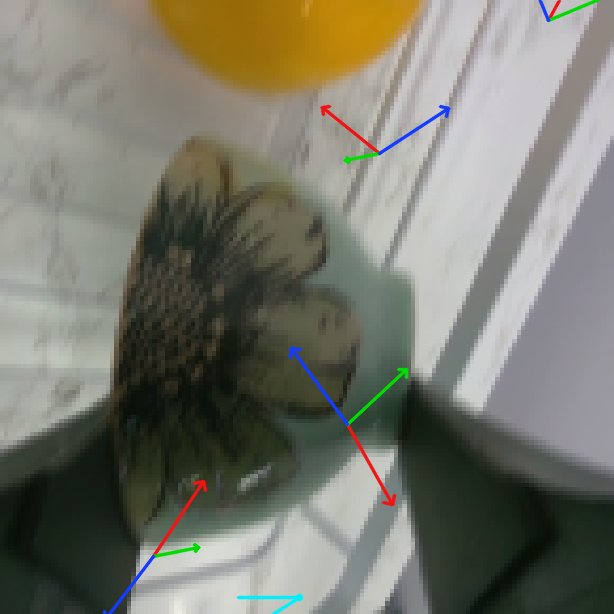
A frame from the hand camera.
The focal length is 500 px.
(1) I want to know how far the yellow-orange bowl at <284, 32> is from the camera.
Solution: ~14.4 cm
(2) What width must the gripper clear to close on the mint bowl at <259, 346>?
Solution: ~7.1 cm
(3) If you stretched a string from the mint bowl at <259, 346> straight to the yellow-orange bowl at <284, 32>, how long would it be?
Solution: ~9.5 cm
